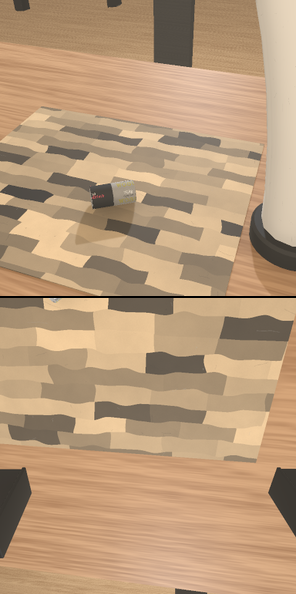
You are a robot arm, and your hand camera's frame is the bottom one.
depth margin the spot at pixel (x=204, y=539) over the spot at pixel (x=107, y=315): 123 mm
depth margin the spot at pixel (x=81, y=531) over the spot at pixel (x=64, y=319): 127 mm
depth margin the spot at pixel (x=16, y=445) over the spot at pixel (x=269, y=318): 76 mm
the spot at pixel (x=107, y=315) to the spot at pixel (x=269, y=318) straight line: 153 mm
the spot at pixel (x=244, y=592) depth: 435 mm
